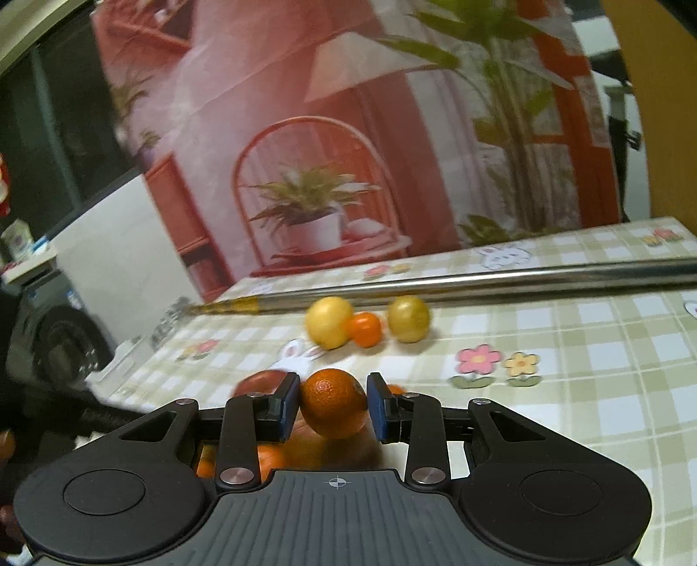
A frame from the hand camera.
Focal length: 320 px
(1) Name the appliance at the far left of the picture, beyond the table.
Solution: It is a front-loading washing machine.
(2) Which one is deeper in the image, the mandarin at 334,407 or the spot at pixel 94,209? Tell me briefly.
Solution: It's the spot at pixel 94,209.
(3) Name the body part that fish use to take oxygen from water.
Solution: Most fish use their gills to take oxygen from water.
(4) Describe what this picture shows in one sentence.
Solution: A black gripper holds an orange fruit above a checked tablecloth with other fruit and a metal pole on it, in front of a large backdrop printed with a pink room scene.
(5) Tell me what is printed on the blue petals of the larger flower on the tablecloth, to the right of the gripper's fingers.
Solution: The larger flower there has pink petals, not blue ones, and nothing appears to be printed on them.
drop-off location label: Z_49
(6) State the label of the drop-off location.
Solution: Z_49
